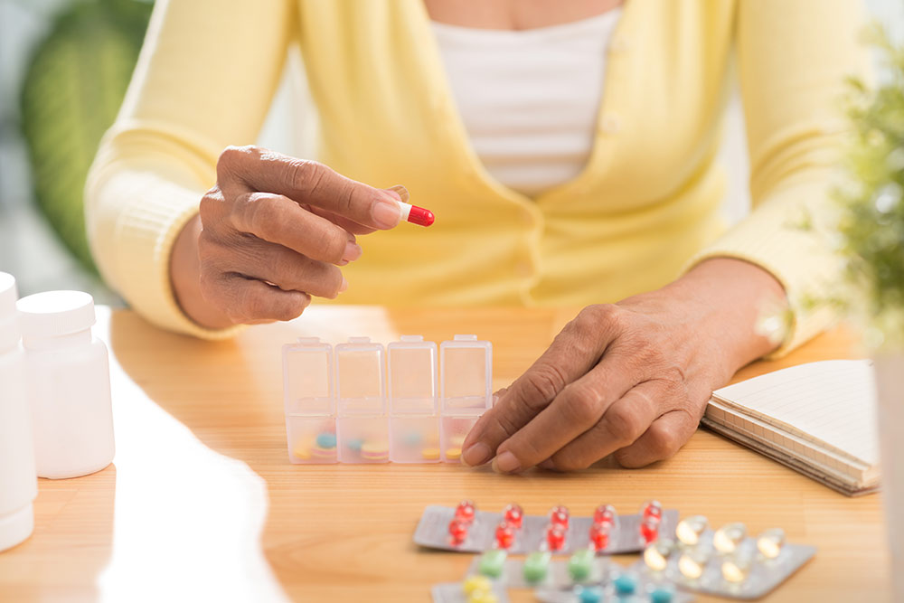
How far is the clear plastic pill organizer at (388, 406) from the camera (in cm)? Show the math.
Opposite edges: (284, 396), (493, 396)
Actual span ≈ 9.5 cm
Apparent span = 493 - 284 = 209 px
Focal length ≈ 2040 px
Distance from the camera = focal length × actual span / apparent span = 2040 × 9.5 / 209 = 92.7 cm
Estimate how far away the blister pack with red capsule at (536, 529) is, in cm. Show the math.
Opposite edges: (415, 529), (674, 532)
Actual span ≈ 10.8 cm
Apparent span = √((674 - 415)² + (532 - 529)²) = 259 px
Distance from the camera = focal length × actual span / apparent span = 2040 × 10.8 / 259 = 85.1 cm
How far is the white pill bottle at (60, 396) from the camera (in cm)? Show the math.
Opposite edges: (58, 290), (79, 476)
Actual span ≈ 8.2 cm
Apparent span = √((79 - 58)² + (476 - 290)²) = 187 px
Distance from the camera = focal length × actual span / apparent span = 2040 × 8.2 / 187 = 89.5 cm
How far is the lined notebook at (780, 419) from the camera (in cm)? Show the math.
Opposite edges: (701, 422), (877, 422)
Actual span ≈ 8.0 cm
Apparent span = 877 - 701 = 176 px
Distance from the camera = focal length × actual span / apparent span = 2040 × 8.0 / 176 = 92.7 cm
